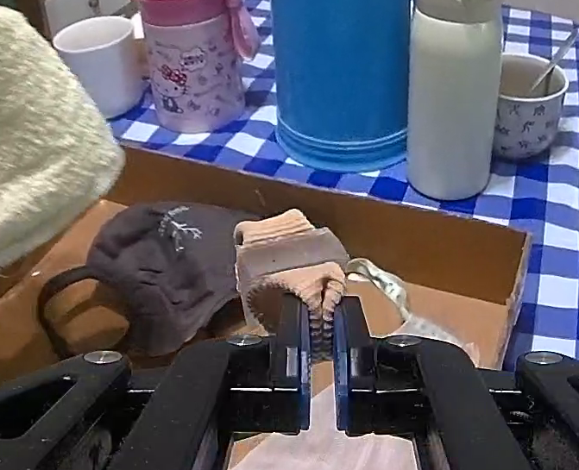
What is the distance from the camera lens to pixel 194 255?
0.402 metres

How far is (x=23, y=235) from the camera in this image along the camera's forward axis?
246mm

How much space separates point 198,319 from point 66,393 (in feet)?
0.978

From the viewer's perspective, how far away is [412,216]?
0.386 metres

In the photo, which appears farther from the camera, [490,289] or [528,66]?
[528,66]

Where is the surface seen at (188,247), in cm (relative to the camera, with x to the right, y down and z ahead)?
(-6.4, 0.8, 40.6)

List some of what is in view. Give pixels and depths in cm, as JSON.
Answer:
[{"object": "white bottle", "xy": [453, 70], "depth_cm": 42.2}, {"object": "patterned cup", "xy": [527, 103], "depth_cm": 47.2}, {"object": "dark brown cap", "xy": [166, 257], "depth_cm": 41.9}, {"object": "cardboard box", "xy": [459, 240], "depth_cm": 38.1}, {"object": "small beige-pink sock", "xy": [289, 253], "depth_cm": 15.7}, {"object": "pink-lidded jar", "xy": [190, 53], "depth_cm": 53.9}]

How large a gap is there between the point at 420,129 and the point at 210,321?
209 millimetres

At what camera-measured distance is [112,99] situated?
0.604 meters

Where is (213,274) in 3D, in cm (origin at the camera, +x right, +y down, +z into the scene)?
(-4.6, 2.5, 39.2)

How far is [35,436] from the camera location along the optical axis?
0.069 m

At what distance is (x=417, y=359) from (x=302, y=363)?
0.018m

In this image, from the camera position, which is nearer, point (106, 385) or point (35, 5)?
point (106, 385)

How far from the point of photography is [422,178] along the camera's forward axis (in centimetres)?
49.3

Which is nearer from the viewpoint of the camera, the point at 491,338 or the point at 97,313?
the point at 491,338

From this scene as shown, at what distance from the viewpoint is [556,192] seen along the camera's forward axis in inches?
19.12

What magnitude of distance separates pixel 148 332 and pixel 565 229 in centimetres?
30.4

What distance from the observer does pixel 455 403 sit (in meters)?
0.079
